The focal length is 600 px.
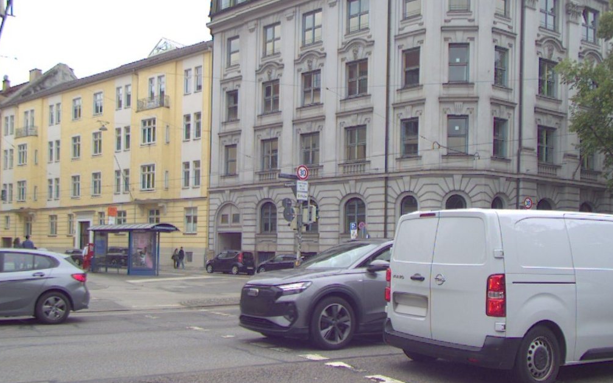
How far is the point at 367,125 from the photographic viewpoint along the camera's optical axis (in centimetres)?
3943

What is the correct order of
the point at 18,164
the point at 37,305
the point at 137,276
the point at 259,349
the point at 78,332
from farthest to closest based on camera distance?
1. the point at 18,164
2. the point at 137,276
3. the point at 37,305
4. the point at 78,332
5. the point at 259,349

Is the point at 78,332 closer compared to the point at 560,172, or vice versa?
the point at 78,332

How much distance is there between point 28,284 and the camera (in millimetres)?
11161

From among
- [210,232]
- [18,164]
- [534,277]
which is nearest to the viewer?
[534,277]

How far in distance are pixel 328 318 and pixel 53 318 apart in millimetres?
6436

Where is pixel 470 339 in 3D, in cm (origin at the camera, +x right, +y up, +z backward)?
(154, -134, -564)

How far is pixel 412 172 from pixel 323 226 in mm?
7299

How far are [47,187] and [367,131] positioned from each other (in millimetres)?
39868

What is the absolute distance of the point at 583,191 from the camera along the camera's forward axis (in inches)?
1637

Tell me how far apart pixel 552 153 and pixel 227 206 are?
23.7 meters

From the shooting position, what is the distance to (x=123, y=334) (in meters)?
9.37

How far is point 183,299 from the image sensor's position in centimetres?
1635

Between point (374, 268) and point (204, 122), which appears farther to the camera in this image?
point (204, 122)

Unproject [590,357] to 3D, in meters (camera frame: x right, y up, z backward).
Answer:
(3.13, -1.76, -6.67)

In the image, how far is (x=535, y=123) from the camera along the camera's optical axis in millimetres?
39598

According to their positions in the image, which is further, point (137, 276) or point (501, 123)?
point (501, 123)

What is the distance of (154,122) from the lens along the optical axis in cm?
5188

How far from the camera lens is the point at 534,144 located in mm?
42313

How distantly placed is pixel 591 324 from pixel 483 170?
30.7m

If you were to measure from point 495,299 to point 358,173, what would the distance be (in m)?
33.4

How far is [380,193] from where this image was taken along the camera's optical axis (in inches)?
1507

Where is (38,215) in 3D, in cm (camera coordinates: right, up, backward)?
(-2905, -249, -6356)
